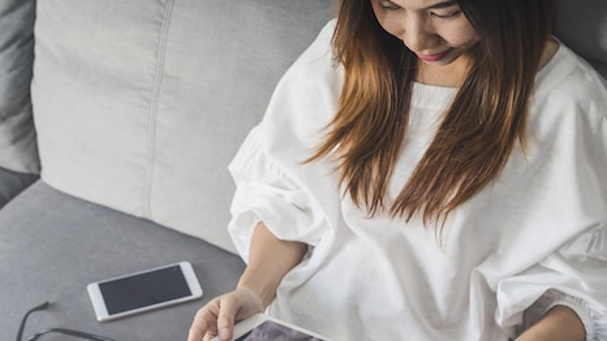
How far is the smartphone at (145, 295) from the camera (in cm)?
161.1
